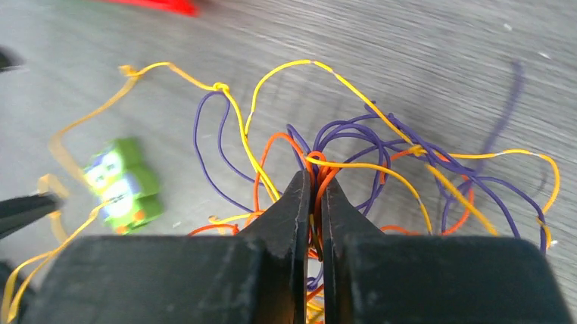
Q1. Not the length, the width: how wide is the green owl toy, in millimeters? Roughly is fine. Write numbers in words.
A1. Forty-eight millimetres

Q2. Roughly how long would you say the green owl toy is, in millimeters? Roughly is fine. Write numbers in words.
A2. Sixty-eight millimetres

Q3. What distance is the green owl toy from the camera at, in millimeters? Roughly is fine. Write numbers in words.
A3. Two hundred fifty-one millimetres

